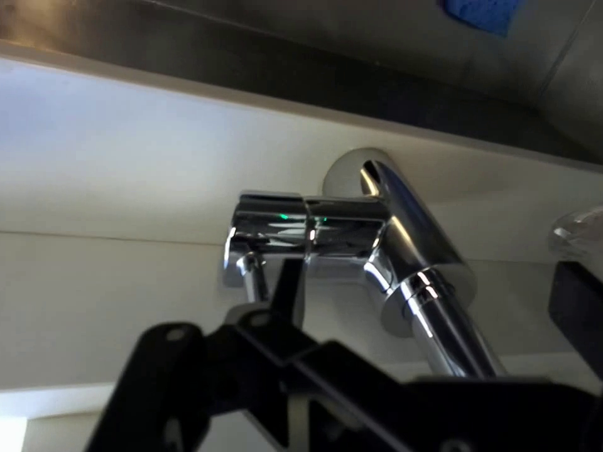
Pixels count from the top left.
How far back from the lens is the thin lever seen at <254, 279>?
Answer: The thin lever seen at <254, 279> sits about 21.0 centimetres away.
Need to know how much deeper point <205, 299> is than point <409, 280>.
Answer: 4.5 centimetres, approximately.
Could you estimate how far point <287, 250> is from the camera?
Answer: Roughly 22.1 centimetres.
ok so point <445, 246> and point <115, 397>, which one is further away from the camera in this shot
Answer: I think point <445, 246>.
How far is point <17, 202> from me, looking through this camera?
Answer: The depth is 24.9 centimetres.
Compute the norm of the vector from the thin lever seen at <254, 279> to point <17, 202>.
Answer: The distance is about 13.5 centimetres.
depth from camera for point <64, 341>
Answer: Estimated at 22.0 centimetres.
